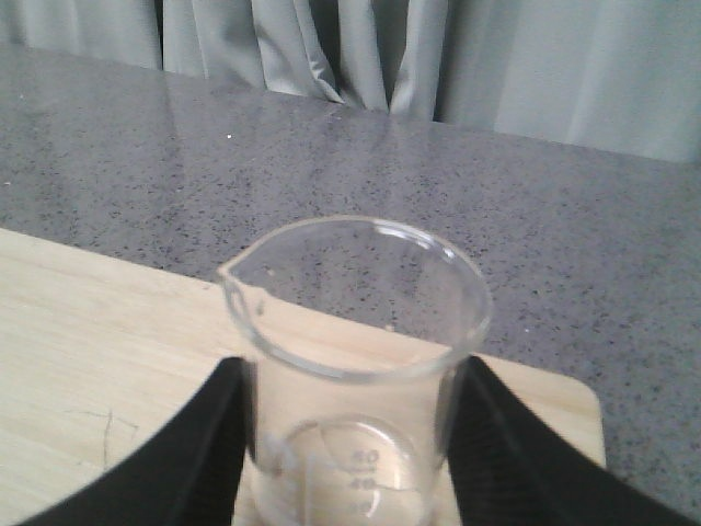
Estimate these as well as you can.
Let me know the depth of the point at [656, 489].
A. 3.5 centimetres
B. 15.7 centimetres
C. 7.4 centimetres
B
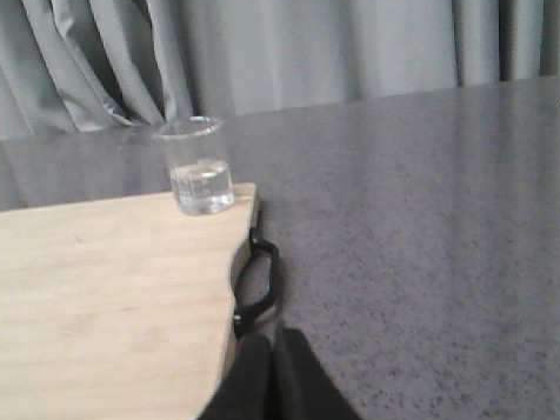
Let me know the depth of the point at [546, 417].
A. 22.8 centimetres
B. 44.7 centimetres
A
